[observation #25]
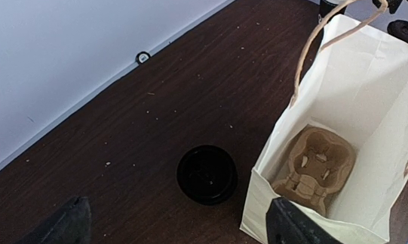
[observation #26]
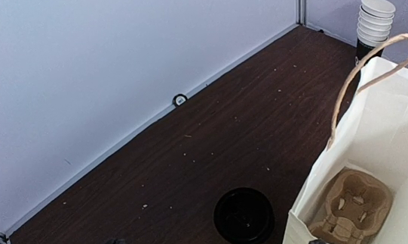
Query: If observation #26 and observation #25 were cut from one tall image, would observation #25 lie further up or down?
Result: down
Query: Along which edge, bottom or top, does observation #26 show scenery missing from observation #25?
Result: top
